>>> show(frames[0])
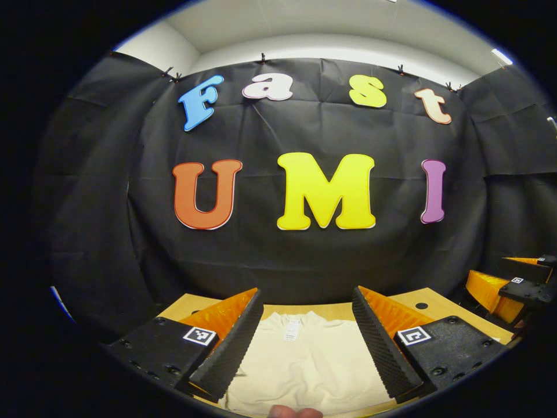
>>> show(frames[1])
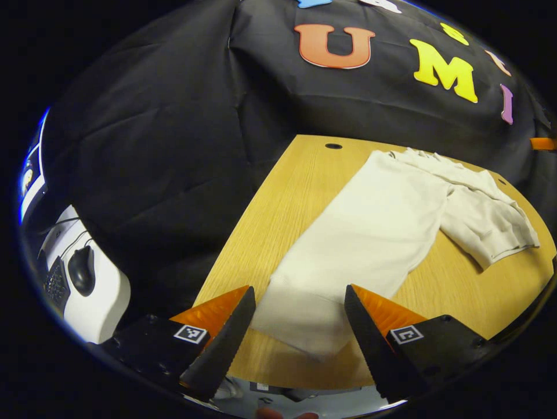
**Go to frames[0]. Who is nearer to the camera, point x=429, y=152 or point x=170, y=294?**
point x=429, y=152

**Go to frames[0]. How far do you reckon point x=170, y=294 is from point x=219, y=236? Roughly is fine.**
around 45 cm

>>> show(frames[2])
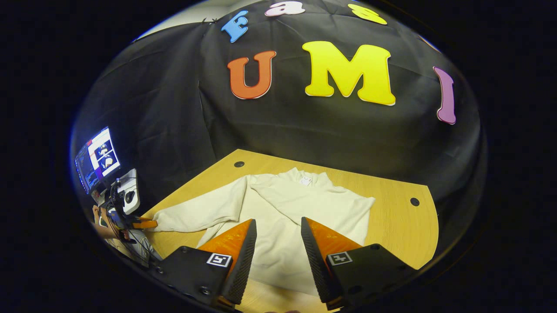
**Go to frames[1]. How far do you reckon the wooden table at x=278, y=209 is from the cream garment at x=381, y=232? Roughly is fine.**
around 14 cm

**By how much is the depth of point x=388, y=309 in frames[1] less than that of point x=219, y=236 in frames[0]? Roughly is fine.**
55 cm

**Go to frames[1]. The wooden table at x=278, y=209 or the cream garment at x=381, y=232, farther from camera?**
the wooden table

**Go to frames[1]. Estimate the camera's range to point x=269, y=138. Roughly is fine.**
around 69 cm

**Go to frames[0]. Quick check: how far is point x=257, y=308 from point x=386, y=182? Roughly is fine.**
around 62 cm

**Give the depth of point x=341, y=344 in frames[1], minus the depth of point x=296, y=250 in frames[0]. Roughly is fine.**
-49 cm

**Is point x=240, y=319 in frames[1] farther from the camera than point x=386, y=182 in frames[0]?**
no

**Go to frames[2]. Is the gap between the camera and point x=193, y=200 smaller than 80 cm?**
yes

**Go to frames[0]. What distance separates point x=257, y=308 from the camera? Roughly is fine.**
around 12 cm

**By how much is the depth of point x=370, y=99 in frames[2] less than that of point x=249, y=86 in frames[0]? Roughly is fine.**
25 cm

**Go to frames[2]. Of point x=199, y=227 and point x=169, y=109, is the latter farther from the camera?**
yes

